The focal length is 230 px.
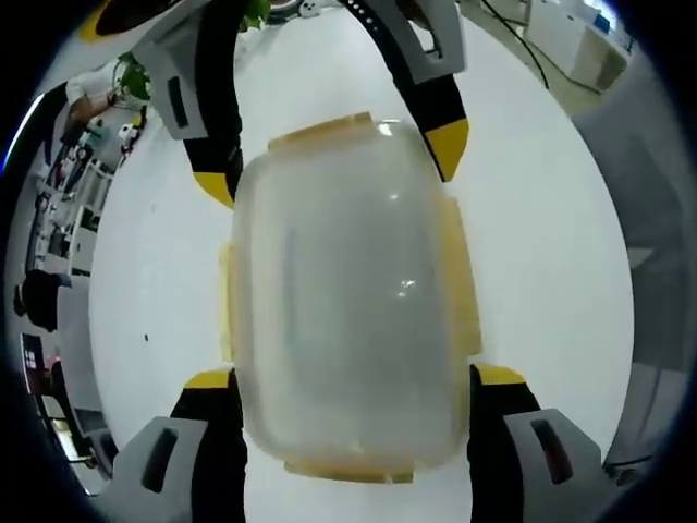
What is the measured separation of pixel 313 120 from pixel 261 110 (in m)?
0.095

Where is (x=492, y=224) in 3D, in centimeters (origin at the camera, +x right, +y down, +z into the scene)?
(10.3, -2.8, 14.8)

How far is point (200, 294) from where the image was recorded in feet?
0.648

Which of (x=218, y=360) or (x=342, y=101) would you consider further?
(x=342, y=101)

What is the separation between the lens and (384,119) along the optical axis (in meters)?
0.188

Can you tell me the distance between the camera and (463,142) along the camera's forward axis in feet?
0.279

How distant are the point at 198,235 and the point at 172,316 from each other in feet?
0.335

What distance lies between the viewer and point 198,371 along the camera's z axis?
0.182m

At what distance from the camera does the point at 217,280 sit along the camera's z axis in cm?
19.5

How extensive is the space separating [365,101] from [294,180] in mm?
141

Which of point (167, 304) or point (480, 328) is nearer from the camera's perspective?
point (480, 328)

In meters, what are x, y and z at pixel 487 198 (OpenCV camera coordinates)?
(0.102, -0.049, 0.153)

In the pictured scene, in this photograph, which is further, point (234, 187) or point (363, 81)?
point (363, 81)

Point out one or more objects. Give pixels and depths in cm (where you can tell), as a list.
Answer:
- white table (545,251): 13.3 cm
- clear plastic food container (346,294)

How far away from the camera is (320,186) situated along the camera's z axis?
135 mm

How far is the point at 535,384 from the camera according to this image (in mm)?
115

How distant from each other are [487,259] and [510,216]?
0.042 meters

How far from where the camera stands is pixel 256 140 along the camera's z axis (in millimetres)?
223
